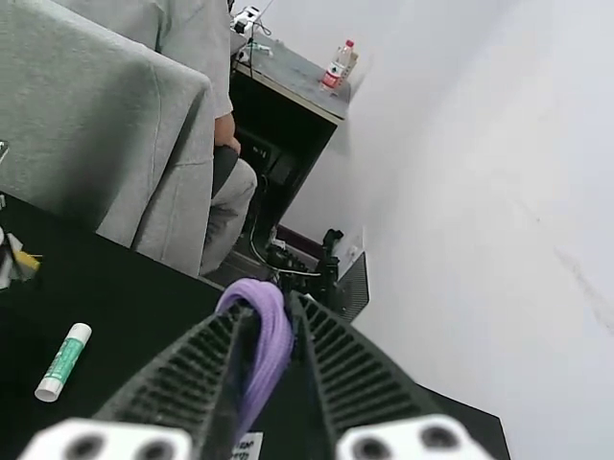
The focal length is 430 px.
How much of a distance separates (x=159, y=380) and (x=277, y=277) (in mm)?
1970

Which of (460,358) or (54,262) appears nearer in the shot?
(54,262)

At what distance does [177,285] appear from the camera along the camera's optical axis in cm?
59.2

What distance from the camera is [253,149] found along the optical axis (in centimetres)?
211.7

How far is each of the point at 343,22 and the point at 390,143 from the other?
0.59 metres

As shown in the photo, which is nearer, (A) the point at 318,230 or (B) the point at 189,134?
(B) the point at 189,134

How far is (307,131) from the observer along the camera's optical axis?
203.8 cm

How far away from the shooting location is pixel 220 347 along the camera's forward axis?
0.10 metres

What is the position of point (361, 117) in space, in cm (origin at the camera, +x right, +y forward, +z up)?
(28.6, 204.0, 51.0)

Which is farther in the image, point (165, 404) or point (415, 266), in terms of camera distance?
point (415, 266)

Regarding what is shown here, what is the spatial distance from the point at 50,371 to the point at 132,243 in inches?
10.25

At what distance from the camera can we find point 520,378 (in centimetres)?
74.4

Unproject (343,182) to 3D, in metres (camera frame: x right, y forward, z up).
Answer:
(0.226, 2.239, 0.222)

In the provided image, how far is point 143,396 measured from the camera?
0.290 feet

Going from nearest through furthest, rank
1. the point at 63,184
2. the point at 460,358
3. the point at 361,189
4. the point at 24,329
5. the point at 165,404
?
1. the point at 165,404
2. the point at 24,329
3. the point at 63,184
4. the point at 460,358
5. the point at 361,189

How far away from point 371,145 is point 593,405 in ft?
5.41

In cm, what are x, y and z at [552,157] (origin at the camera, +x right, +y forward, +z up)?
(53.8, 92.9, 14.5)

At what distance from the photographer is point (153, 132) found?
23.96 inches

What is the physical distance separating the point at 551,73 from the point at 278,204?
1447 millimetres

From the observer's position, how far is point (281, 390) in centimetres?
53.0

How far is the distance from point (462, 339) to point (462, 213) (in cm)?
39.1

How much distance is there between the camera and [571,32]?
106.9cm

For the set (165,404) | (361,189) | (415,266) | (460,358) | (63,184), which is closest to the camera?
(165,404)
